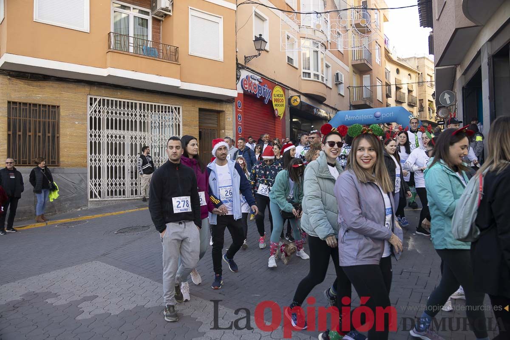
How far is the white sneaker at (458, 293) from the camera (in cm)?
422.7
